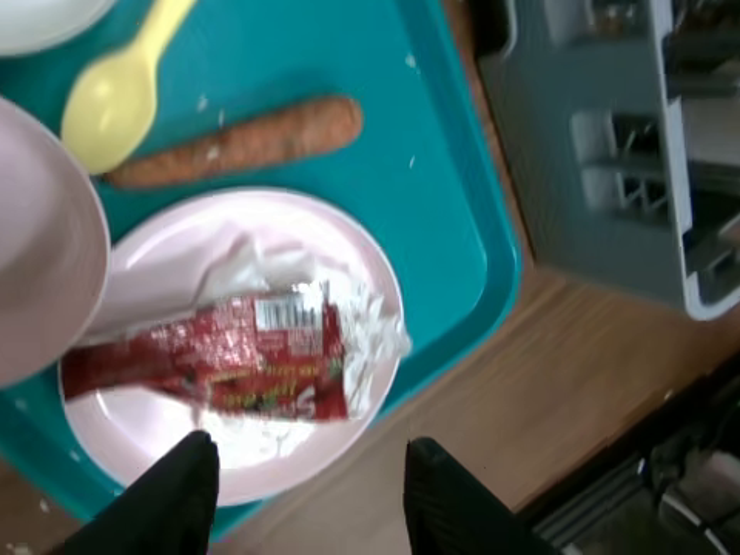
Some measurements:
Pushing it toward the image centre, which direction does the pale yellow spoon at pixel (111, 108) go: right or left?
Right
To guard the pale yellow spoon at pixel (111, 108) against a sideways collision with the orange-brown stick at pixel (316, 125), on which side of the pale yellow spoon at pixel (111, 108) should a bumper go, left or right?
Right
